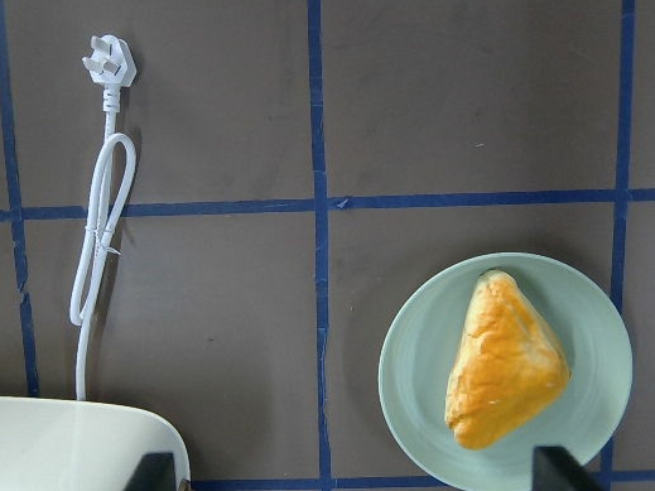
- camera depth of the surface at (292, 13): 44.4 cm
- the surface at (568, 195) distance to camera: 46.7 cm
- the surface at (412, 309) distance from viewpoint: 46.1 cm
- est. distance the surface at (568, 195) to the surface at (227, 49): 28.7 cm
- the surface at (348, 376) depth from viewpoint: 48.7 cm
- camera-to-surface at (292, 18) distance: 44.5 cm
